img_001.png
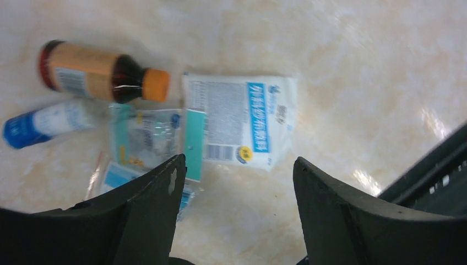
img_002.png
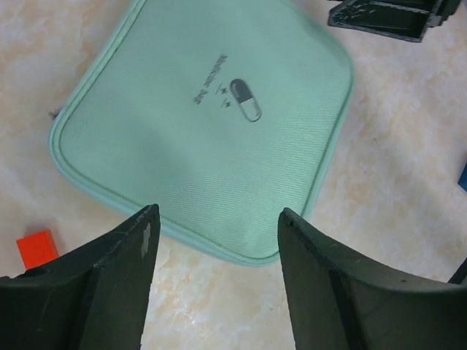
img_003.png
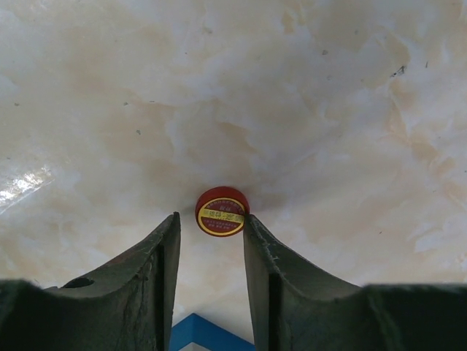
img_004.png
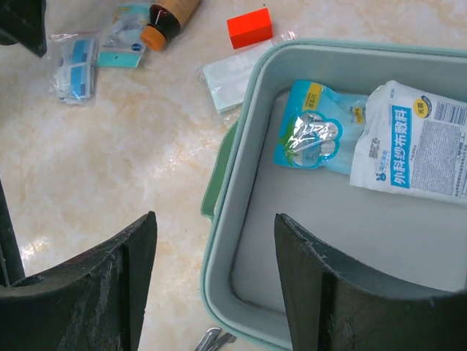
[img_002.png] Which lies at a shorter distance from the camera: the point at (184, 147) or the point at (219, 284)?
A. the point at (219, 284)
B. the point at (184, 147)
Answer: B. the point at (184, 147)
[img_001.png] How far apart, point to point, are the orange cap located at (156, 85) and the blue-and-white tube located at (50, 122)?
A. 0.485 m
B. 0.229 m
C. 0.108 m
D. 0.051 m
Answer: C. 0.108 m
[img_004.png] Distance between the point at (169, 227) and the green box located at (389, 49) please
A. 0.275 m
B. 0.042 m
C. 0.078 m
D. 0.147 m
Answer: A. 0.275 m
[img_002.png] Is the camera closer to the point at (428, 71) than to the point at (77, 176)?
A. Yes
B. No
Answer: B. No
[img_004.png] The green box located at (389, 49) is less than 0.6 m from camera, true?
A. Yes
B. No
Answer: A. Yes
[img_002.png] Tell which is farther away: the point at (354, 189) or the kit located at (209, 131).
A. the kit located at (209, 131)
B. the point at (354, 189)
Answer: B. the point at (354, 189)
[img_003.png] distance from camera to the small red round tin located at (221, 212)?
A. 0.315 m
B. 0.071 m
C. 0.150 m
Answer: C. 0.150 m
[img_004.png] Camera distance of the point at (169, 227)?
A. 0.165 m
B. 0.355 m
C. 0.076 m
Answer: B. 0.355 m
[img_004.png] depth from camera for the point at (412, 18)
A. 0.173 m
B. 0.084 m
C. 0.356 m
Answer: C. 0.356 m
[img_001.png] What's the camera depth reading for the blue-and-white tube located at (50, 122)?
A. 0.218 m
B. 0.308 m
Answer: A. 0.218 m
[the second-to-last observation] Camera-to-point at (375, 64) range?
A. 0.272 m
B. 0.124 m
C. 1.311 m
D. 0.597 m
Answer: B. 0.124 m
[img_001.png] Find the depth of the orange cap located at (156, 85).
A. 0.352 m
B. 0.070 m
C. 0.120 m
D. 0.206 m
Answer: D. 0.206 m
